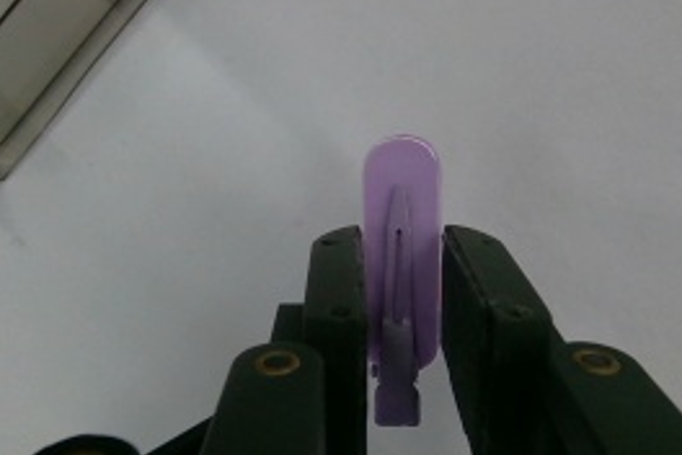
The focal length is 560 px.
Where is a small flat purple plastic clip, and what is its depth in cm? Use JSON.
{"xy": [404, 228], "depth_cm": 8.6}
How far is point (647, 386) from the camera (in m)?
0.066
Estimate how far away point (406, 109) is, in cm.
14.9
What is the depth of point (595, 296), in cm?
14.5
